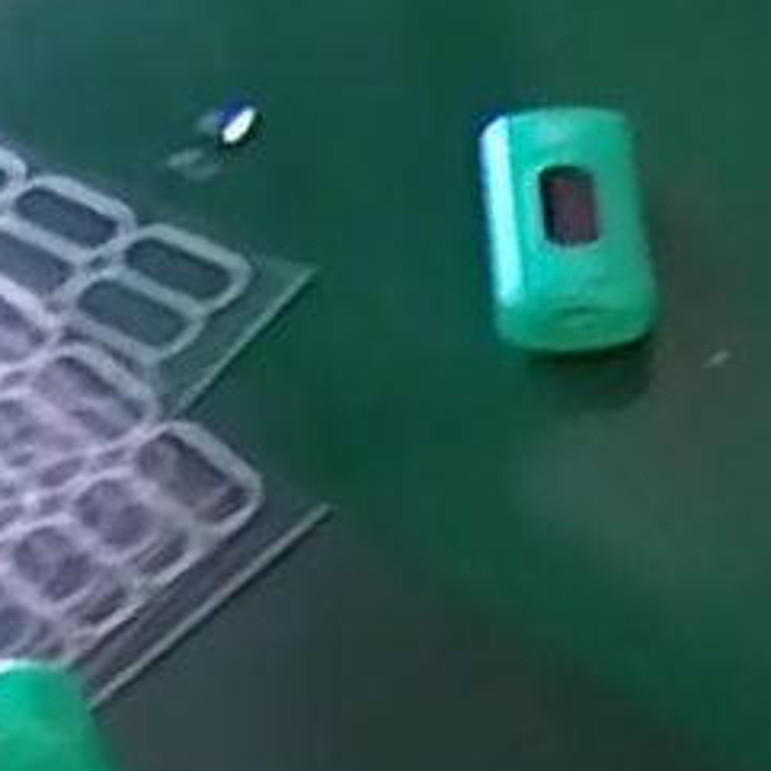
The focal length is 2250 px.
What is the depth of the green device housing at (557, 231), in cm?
54.0
